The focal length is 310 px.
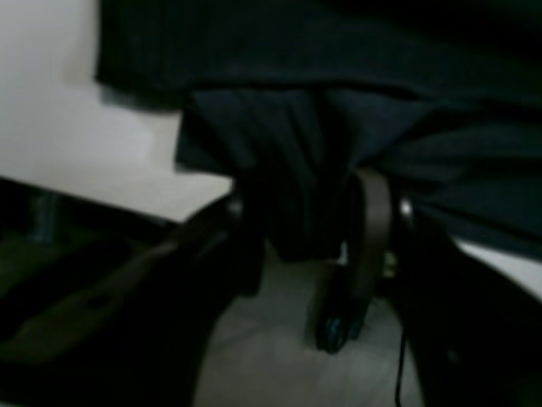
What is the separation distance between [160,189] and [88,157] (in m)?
0.026

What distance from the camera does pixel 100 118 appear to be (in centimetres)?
11.5

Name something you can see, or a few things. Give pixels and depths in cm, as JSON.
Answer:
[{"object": "t-shirt", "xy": [292, 186], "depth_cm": 10.5}]

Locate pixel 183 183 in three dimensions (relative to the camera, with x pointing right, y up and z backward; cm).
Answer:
(-3.1, 0.7, -11.8)

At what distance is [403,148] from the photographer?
105mm

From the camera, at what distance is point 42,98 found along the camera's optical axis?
0.115 m

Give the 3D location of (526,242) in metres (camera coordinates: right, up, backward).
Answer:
(0.100, -0.015, -0.107)

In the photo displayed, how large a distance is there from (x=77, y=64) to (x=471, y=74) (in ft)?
0.444

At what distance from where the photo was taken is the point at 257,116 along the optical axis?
4.09 inches

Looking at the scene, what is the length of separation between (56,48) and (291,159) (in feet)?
0.284

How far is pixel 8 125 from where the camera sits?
11.7 cm

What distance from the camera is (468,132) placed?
10.2 cm

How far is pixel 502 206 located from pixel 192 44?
127 mm

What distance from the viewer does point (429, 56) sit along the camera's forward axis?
10.0 cm

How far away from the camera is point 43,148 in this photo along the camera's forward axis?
11.8 centimetres
